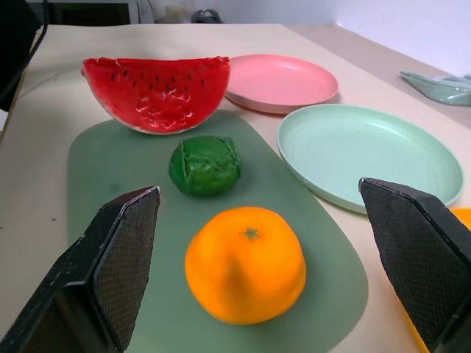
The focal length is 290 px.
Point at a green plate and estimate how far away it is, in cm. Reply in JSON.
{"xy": [334, 145], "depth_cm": 34.5}
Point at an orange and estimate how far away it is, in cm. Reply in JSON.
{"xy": [246, 265], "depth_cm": 15.7}
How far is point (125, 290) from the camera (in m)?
0.069
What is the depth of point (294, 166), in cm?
28.9
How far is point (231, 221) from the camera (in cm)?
17.9
